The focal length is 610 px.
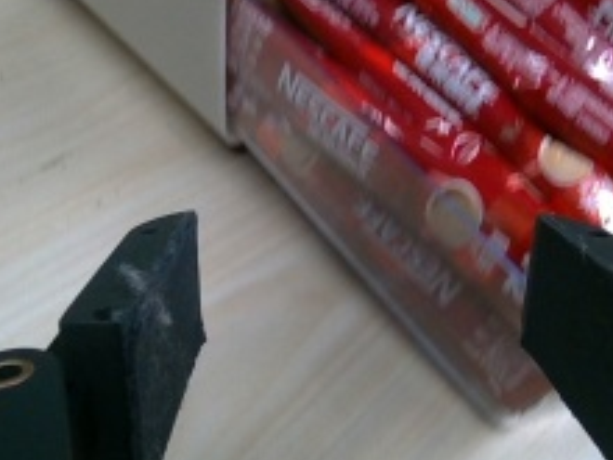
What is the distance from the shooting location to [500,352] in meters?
0.166

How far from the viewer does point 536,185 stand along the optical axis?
15.6 centimetres

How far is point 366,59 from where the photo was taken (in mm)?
163

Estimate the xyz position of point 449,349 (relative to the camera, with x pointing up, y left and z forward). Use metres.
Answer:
(-0.035, -0.042, 0.178)

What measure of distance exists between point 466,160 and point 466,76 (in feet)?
0.094

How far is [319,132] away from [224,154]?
0.072m

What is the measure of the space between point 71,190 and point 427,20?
0.135 meters

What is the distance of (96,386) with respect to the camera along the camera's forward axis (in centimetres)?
7.0

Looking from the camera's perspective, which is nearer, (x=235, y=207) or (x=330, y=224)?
(x=330, y=224)

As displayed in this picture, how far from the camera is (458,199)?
14.5 centimetres

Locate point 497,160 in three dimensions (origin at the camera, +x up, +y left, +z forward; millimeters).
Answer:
(18, -50, 157)

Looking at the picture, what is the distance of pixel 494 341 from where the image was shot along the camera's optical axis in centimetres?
16.7

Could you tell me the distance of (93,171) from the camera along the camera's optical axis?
0.222 m

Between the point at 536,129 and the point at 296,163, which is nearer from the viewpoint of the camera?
the point at 536,129

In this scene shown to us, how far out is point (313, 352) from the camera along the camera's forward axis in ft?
0.627

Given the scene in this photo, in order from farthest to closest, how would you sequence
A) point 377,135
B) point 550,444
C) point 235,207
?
point 235,207 > point 550,444 > point 377,135

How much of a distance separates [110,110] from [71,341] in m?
0.189

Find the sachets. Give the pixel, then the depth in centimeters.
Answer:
(502, 118), 16.0 centimeters
